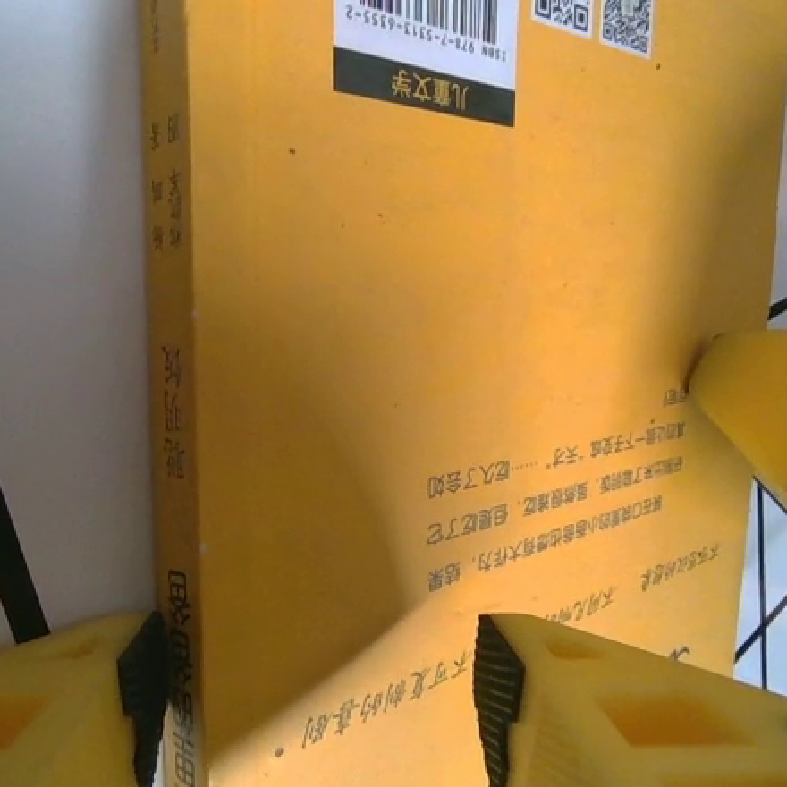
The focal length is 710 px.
Forward distance along the tool axis, fingertips to the yellow book at 464,192?

0.032 meters

Does the hand's line of travel pass the yellow book at 464,192 at a distance of 0.04 meters or less? (yes/no)

no

